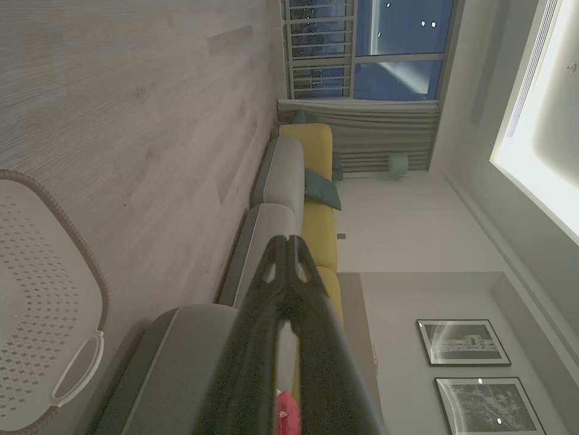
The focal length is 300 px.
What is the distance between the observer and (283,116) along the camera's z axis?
3.978 m

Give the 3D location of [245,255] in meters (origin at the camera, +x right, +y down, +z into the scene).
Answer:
(-0.247, 0.211, 1.644)

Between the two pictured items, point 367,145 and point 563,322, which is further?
point 367,145

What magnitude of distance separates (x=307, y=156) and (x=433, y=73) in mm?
2350

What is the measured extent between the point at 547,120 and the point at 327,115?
2.508 meters

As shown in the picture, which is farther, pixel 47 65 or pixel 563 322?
pixel 563 322

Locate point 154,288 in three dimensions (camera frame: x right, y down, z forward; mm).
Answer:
(-423, 222, 936)

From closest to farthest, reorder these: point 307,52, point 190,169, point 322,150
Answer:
point 190,169
point 322,150
point 307,52

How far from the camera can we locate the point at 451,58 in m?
3.604

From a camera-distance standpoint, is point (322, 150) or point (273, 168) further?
point (322, 150)

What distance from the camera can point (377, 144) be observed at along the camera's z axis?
4.261 metres

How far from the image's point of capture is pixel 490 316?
9.208ft

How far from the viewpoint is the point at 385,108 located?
3970mm

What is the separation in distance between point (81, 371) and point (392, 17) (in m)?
4.507

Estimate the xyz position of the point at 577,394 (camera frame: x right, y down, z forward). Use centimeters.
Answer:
(211.8, 130.9, 204.4)

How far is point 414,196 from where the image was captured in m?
4.028

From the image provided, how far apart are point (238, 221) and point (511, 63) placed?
3613 millimetres

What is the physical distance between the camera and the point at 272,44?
3550 mm

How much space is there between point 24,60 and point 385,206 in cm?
374.0

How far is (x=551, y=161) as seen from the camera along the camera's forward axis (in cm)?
295.5

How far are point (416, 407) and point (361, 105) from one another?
346.0 centimetres

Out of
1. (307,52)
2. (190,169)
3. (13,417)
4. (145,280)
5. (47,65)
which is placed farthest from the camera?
(307,52)

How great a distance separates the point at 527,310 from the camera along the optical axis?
257.5 cm
